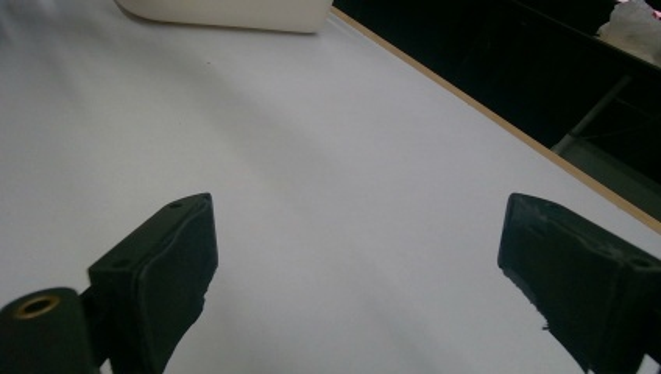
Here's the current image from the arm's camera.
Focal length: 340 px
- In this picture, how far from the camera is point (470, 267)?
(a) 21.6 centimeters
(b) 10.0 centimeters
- a
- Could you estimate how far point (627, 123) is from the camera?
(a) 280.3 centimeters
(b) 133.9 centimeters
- b
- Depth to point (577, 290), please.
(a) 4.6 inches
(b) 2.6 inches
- b
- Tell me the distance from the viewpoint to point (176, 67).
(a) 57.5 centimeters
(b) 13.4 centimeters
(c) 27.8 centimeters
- c
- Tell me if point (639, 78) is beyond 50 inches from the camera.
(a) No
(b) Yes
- a
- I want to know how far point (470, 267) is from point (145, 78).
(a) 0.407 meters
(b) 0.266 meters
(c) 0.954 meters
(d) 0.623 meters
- b
